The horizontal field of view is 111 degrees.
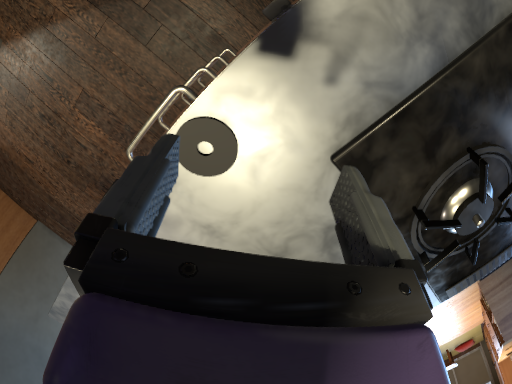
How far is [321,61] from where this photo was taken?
21.4 cm

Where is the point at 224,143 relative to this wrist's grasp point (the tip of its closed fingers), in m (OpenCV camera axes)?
(-0.034, -0.036, 0.108)

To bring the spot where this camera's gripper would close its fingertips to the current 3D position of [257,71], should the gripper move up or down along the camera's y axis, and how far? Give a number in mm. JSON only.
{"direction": "up", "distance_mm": 96}

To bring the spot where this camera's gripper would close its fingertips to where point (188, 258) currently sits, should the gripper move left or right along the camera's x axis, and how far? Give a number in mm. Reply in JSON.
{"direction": "left", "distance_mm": 19}

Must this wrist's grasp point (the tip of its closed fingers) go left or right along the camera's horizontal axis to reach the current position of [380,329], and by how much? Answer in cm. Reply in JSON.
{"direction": "right", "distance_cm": 2.9}

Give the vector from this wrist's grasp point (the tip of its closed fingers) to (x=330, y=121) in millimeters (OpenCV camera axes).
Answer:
(72, -57, 96)

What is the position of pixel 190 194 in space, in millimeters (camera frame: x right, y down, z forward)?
(-77, 3, 306)

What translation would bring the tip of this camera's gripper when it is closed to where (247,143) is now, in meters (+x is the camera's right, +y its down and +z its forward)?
(-0.011, -0.037, 0.113)

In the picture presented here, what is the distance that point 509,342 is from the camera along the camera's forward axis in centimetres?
129.6

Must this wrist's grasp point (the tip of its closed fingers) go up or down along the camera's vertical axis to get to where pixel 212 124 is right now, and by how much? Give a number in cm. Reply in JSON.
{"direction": "up", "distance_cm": 5.3}

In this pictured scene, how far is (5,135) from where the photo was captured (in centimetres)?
112.9

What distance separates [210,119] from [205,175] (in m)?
0.065

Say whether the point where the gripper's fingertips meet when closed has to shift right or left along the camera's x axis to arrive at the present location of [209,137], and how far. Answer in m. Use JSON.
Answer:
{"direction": "left", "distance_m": 0.049}

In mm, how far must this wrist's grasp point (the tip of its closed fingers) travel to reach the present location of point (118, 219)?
90

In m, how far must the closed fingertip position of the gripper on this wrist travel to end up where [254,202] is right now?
0.160

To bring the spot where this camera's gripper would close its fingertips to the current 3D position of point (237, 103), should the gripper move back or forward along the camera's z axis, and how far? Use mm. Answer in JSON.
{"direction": "forward", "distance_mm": 88}

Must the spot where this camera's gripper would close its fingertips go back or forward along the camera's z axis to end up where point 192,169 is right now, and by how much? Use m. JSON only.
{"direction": "forward", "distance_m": 0.127}

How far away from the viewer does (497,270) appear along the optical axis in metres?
1.797

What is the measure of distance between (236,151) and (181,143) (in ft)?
0.189
